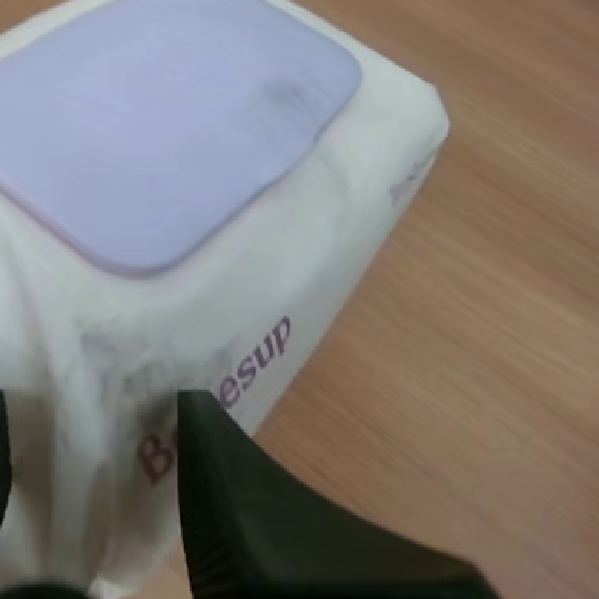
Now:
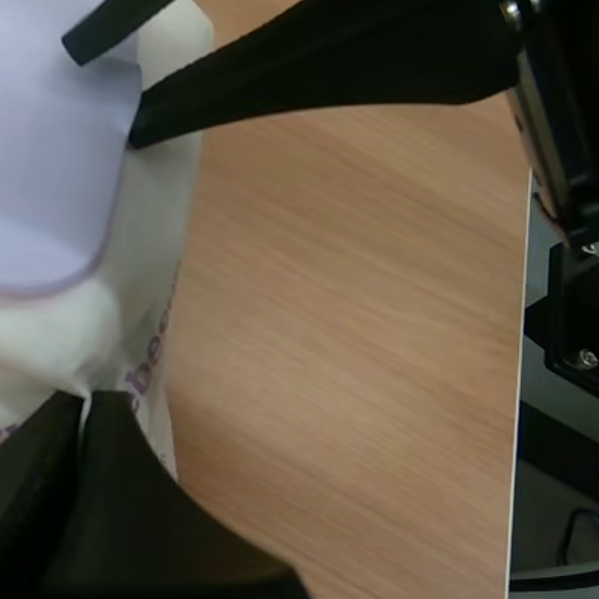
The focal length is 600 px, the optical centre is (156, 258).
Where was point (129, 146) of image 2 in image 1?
moved
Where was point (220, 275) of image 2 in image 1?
[394, 300]
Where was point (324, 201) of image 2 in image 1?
[502, 241]
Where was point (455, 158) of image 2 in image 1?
out of view
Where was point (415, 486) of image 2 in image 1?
[591, 547]
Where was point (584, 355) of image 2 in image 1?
out of view
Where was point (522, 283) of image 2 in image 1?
out of view
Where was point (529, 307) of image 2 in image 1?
out of view
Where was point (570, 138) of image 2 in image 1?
out of view
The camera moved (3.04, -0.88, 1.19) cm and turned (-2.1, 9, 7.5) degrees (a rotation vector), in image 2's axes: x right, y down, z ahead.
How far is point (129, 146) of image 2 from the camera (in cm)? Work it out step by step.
In image 1: it moved, so can't triangulate
Depth ≈ 13.4 cm
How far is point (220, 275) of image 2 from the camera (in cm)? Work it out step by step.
In image 1: (394, 300)
Lens distortion: small
Corrected for the turn = (394, 300) rotated by (2.1, -9, -7.5) degrees = (292, 253)
Shift in x = 292 - 220 = 72 px
Pixels from centre = 292 - 156 = 136 px
Depth = (focal length × move right - pixels from centre × move ahead) / shift = (600 × 3.04 - 136 × 1.19) / 72 = (1824 - 161.84) / 72 = 1662.16 / 72 = 23.1 cm
